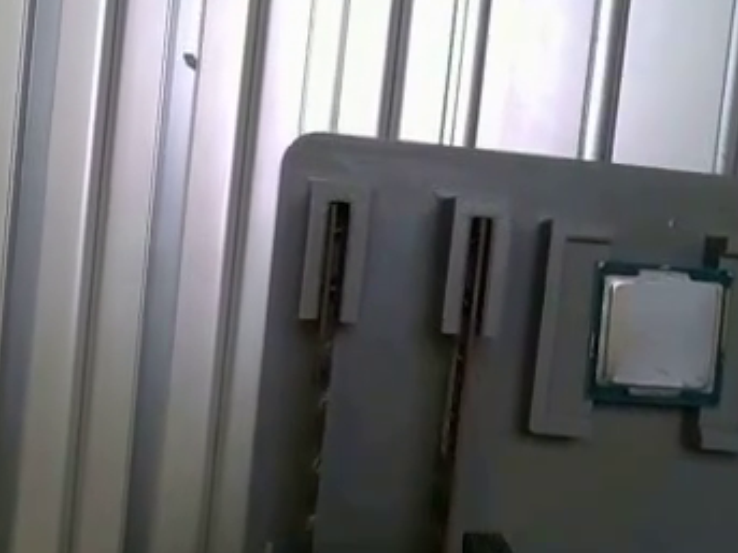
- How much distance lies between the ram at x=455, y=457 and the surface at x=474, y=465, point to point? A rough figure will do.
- roughly 9 millimeters
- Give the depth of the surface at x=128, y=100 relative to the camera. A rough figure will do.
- roughly 231 millimeters
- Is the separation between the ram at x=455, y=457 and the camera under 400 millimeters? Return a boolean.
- true
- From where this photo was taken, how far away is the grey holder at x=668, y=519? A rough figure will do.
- roughly 240 millimeters
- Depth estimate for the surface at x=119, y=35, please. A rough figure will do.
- roughly 231 millimeters
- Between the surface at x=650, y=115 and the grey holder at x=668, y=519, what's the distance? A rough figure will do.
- roughly 113 millimeters
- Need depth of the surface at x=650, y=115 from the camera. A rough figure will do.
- roughly 241 millimeters
